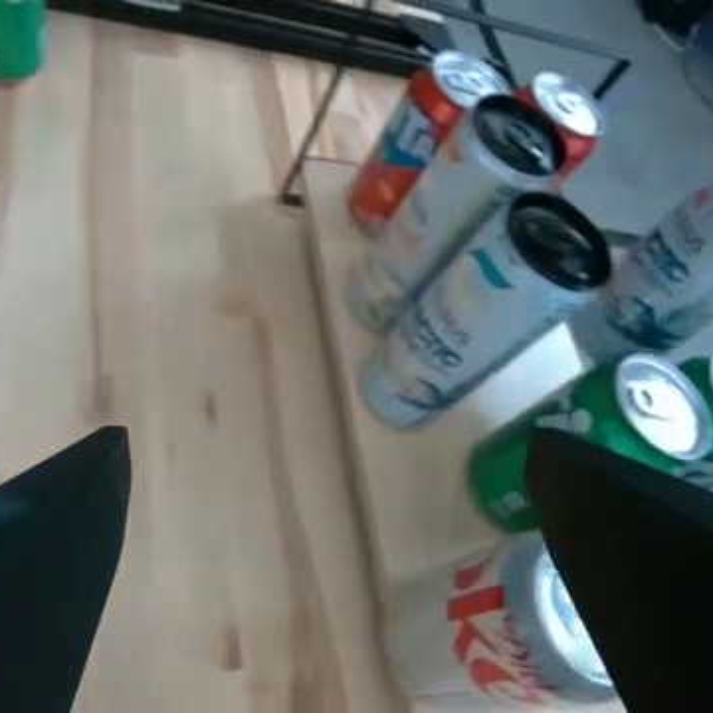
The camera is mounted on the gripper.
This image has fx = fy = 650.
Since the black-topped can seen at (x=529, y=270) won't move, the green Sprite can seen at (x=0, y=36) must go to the right in the image to meet it.
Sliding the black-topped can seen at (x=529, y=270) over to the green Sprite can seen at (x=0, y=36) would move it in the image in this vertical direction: up.
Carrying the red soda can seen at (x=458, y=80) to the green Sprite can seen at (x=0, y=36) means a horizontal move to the left in the frame.
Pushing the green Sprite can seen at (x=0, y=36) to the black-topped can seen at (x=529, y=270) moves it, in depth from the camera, closer
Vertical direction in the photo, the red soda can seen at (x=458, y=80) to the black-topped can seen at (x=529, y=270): down.
